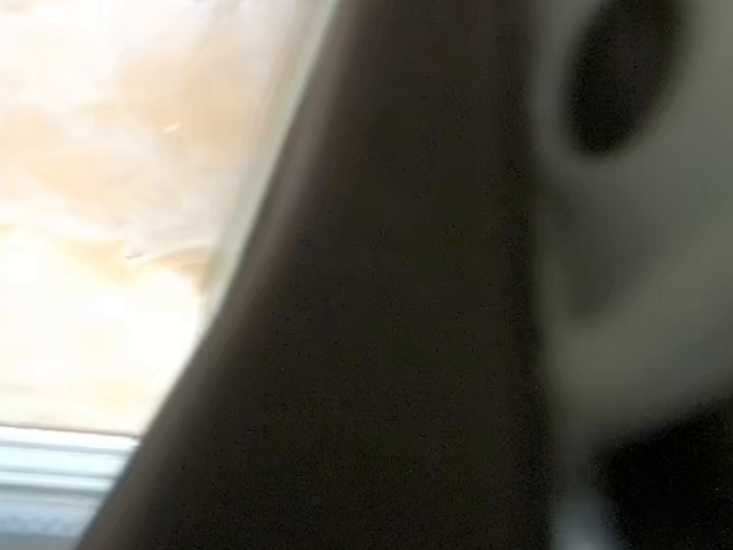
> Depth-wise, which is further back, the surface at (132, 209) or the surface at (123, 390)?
The surface at (123, 390) sits farther back.
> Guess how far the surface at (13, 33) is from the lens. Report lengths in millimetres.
107 millimeters.
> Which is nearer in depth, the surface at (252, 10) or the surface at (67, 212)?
The surface at (252, 10) is nearer.
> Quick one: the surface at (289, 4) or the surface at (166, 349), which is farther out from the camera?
the surface at (166, 349)
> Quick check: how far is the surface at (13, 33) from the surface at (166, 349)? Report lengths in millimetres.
I get 119 millimeters.
